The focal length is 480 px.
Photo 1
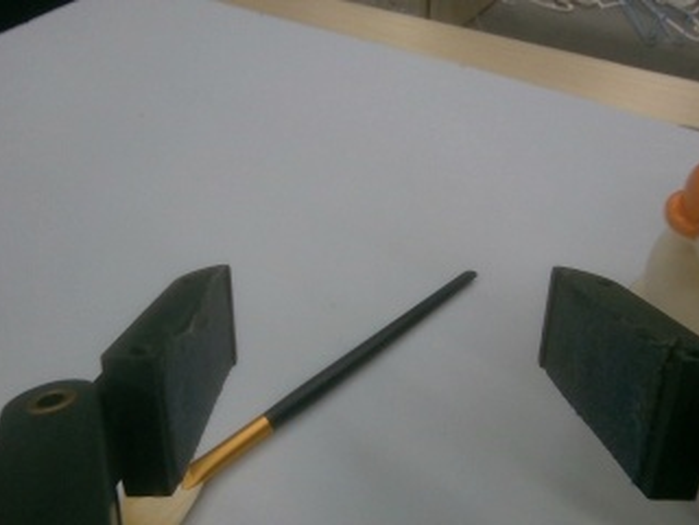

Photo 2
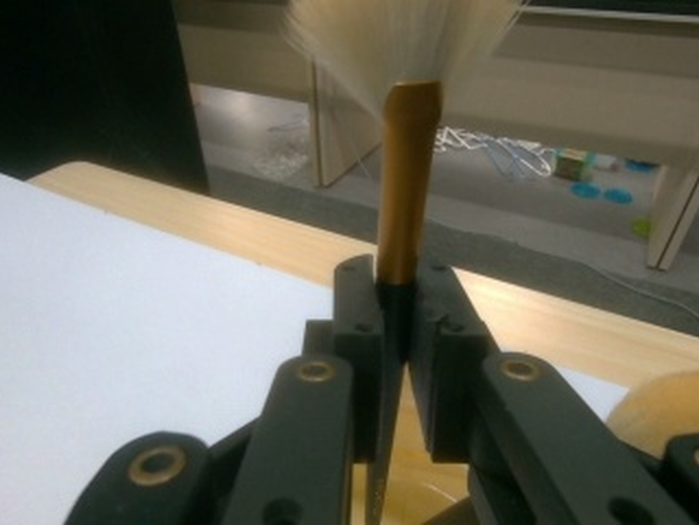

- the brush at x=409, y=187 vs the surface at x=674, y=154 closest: brush at x=409, y=187
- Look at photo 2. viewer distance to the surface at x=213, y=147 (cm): 227.0
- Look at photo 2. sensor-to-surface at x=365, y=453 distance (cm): 8.1
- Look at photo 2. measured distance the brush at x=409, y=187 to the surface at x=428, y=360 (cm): 3.0
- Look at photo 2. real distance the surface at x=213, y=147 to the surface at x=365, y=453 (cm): 235.8
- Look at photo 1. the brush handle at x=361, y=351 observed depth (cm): 19.1
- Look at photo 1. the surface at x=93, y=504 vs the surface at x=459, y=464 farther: surface at x=459, y=464
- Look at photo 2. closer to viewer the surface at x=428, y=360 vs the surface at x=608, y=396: surface at x=428, y=360
